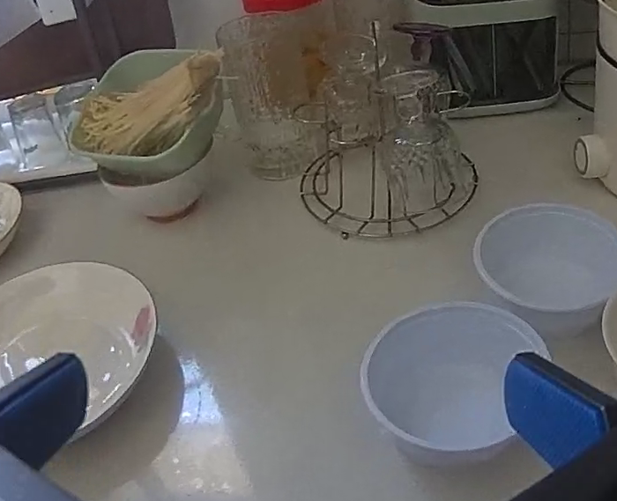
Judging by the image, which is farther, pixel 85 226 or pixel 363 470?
pixel 85 226

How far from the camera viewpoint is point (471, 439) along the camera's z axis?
0.400 m

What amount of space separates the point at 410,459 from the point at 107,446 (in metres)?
0.211

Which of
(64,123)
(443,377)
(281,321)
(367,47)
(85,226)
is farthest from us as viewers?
(64,123)

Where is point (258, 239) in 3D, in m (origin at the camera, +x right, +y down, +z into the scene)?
(-0.046, -0.010, 0.599)

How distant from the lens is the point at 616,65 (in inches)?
19.25

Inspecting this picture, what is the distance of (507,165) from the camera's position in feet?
2.067

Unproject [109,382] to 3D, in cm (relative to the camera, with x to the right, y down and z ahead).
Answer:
(-15.1, 10.2, 47.4)

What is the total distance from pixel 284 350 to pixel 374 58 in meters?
0.277

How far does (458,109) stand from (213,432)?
449mm

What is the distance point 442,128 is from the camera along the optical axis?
0.525 m

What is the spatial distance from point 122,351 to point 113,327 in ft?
0.096

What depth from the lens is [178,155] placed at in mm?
557

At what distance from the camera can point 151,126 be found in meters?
0.563

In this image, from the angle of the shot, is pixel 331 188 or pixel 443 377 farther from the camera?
pixel 331 188

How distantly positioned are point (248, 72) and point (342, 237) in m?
0.180

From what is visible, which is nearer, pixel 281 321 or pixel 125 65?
pixel 281 321

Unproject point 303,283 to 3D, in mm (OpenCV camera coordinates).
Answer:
(-4, 27, 545)

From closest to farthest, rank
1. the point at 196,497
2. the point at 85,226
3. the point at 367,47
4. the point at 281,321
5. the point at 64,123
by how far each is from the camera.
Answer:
the point at 196,497, the point at 281,321, the point at 367,47, the point at 85,226, the point at 64,123

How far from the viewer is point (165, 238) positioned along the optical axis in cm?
62.0

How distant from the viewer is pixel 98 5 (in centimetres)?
65.4

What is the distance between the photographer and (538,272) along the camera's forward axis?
50.7 centimetres

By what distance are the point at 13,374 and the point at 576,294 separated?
18.00 inches
